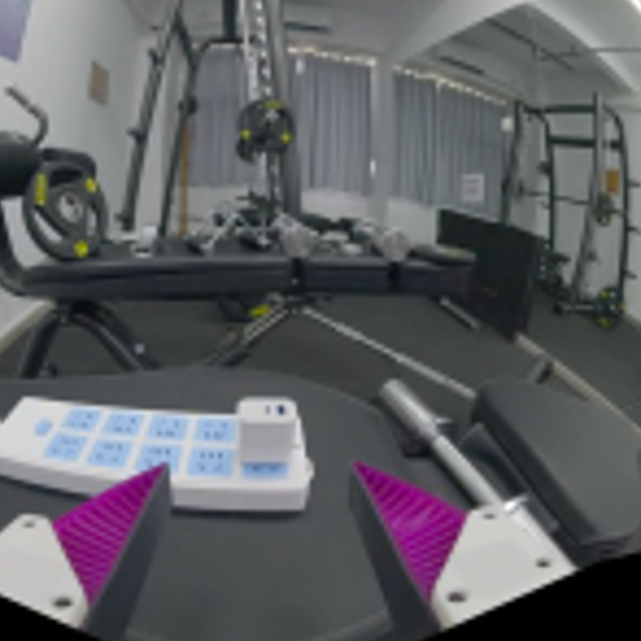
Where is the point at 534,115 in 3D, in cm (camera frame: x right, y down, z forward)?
(295.0, -265.2, 386.0)

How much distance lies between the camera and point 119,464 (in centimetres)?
26.4

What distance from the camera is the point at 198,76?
3.846 metres

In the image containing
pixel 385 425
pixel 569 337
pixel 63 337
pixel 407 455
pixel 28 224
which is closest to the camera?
pixel 385 425

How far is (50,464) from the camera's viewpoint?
0.790ft

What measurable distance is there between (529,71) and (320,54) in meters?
3.403

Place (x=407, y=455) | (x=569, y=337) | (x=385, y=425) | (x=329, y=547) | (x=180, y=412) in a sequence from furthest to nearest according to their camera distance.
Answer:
(x=569, y=337)
(x=407, y=455)
(x=385, y=425)
(x=180, y=412)
(x=329, y=547)

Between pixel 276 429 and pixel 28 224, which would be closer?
pixel 276 429

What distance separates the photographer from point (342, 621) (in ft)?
0.622

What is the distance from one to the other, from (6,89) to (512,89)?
6072 millimetres

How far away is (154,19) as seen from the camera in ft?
9.618

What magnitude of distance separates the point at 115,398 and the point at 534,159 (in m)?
5.436

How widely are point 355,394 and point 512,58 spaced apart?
564.5 cm

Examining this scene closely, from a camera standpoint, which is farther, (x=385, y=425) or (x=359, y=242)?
(x=359, y=242)

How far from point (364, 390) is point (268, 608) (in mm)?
1368

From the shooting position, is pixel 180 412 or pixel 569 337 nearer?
pixel 180 412

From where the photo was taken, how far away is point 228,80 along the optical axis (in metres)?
3.957

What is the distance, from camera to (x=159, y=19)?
2.949 metres

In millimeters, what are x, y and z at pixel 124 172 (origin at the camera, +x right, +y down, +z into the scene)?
(-1931, -1530, 3285)

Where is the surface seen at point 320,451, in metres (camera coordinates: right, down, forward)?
(0.003, 0.130, 0.366)

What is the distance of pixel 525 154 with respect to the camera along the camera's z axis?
412.6 cm

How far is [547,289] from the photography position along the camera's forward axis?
387.1cm

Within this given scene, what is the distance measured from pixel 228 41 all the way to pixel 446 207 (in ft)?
11.858
